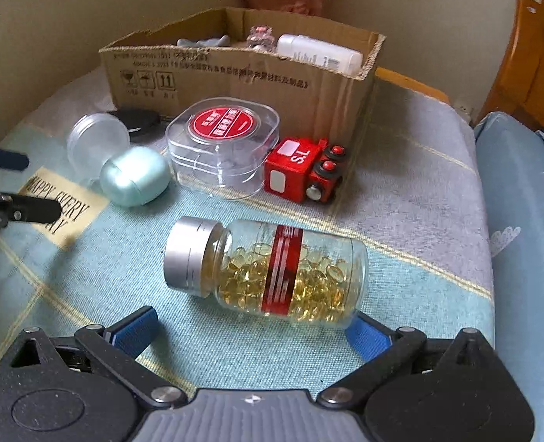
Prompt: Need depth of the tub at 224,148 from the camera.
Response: 180mm.

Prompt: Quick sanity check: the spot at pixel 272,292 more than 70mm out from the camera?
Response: Yes.

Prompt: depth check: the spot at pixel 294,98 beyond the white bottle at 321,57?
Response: No.

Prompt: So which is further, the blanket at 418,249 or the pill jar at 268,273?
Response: The blanket.

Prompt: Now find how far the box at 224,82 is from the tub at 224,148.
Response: 72mm.

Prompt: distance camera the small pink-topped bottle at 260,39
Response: 302mm.

